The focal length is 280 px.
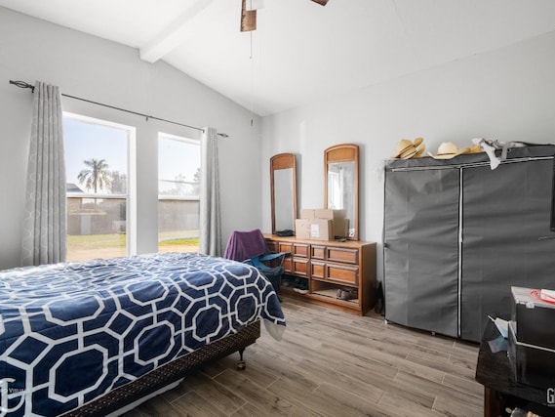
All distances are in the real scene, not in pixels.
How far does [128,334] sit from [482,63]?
379 centimetres

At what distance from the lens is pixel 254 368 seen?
214 centimetres

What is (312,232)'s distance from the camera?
12.3 feet

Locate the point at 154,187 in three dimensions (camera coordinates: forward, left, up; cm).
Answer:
(341, 153, 25)

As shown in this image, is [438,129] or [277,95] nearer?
[438,129]

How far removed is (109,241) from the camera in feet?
10.4

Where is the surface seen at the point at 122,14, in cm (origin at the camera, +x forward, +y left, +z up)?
(263, 149, 187)

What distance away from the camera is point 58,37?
2.68 meters

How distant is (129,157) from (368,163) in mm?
2966

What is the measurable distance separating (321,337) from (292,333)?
29 cm

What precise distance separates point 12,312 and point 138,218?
6.98ft

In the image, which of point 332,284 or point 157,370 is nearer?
point 157,370

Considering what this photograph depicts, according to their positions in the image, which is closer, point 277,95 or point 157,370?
point 157,370

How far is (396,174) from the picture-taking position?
290 centimetres

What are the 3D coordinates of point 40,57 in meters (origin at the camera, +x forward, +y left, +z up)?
(2.57, 2.24, 1.43)

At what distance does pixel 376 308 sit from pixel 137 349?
2.73 metres

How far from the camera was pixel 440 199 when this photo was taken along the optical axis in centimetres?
264

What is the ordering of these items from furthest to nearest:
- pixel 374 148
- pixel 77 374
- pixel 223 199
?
pixel 223 199 → pixel 374 148 → pixel 77 374

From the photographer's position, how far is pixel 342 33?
267 centimetres

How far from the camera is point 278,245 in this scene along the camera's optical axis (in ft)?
13.0

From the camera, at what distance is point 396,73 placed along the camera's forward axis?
10.6 ft

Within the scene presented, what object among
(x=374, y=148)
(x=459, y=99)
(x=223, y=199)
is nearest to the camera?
(x=459, y=99)

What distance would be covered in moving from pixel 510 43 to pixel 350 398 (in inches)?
133
